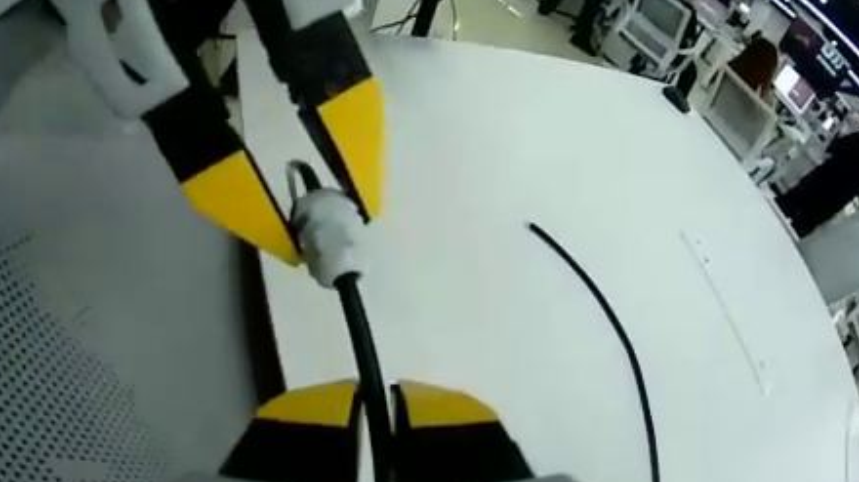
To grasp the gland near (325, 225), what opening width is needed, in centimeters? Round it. 2
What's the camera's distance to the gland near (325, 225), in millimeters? 119
